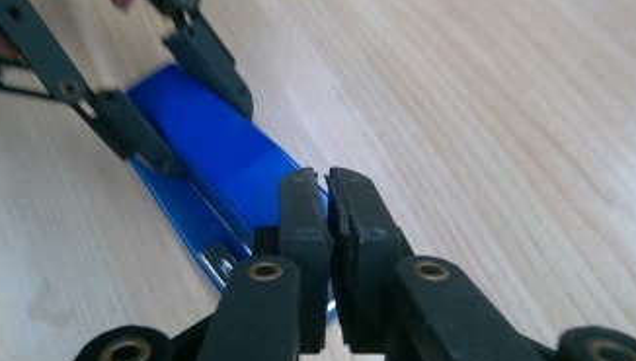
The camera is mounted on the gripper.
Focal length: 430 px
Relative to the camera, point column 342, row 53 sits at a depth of 21.5 centimeters.
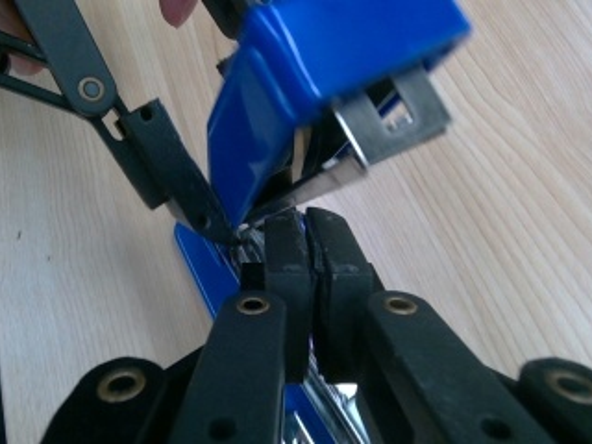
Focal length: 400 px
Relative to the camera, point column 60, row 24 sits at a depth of 7.4 centimeters.
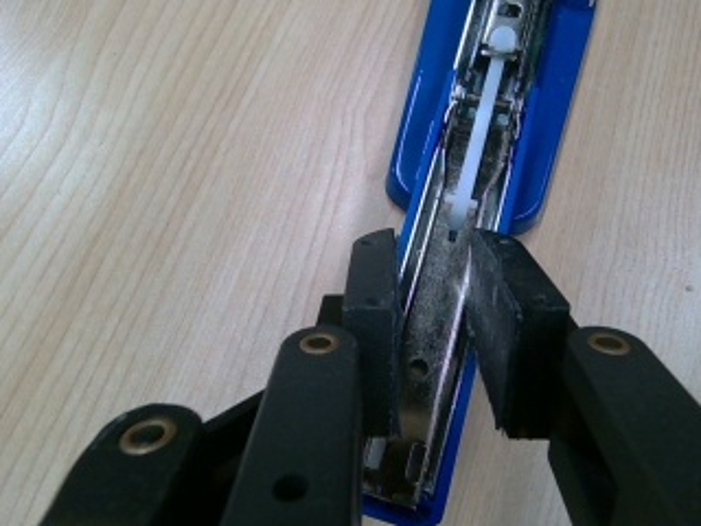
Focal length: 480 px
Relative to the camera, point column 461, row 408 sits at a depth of 9.4 centimeters.
